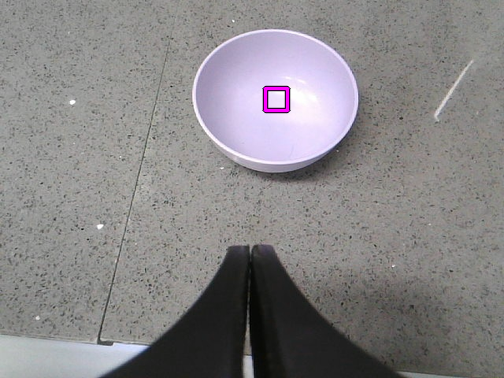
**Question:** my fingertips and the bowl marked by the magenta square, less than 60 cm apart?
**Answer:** yes

